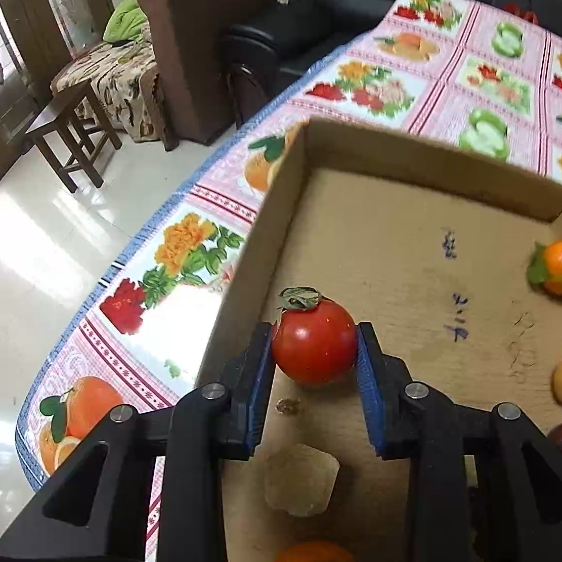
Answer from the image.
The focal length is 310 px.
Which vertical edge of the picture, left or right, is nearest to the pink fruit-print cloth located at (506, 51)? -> right
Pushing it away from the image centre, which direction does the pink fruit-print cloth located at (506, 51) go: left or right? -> right
